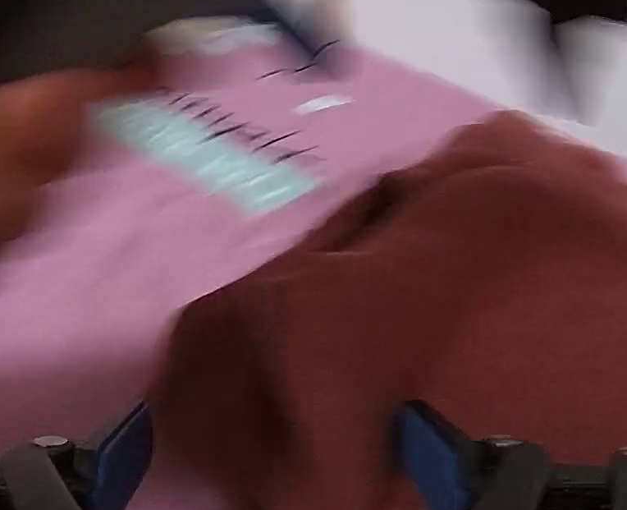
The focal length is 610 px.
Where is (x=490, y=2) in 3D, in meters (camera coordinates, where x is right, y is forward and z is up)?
(0.148, 0.466, 0.209)

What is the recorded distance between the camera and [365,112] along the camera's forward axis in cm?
45.9

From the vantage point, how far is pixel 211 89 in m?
0.464

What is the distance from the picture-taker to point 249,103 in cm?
45.0

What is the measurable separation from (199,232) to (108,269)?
5.4 centimetres

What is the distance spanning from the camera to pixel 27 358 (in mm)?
219

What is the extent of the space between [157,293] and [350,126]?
224 mm

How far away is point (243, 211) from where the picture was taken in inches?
13.02

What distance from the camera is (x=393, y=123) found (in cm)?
44.5

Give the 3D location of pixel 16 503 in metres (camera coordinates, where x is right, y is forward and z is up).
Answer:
(-0.040, 0.071, -0.034)

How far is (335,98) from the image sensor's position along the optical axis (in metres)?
0.473

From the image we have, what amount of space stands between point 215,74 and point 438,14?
0.653ft

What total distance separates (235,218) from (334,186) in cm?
7.1

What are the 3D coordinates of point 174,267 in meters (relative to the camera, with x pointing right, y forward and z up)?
(-0.065, 0.283, -0.006)

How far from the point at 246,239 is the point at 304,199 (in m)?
0.054

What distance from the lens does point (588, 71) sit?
439mm

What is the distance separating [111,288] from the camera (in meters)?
0.262
